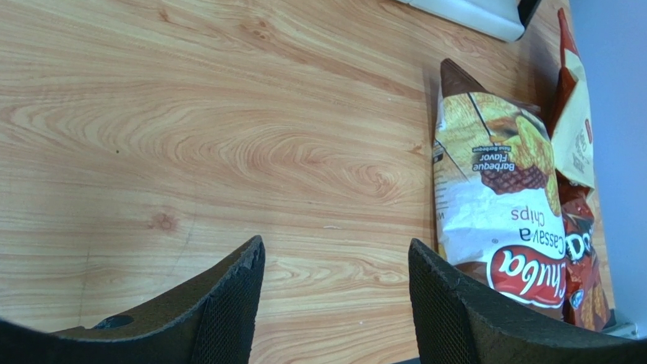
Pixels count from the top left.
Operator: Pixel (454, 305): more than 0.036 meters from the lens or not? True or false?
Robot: True
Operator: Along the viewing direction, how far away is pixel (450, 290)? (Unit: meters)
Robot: 0.093 meters
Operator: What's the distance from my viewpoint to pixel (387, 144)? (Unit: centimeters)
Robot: 39.2 centimeters
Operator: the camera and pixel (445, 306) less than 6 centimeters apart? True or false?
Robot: False
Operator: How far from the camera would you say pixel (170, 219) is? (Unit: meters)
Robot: 0.257 meters
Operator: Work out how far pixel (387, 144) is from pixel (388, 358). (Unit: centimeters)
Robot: 19.8 centimeters
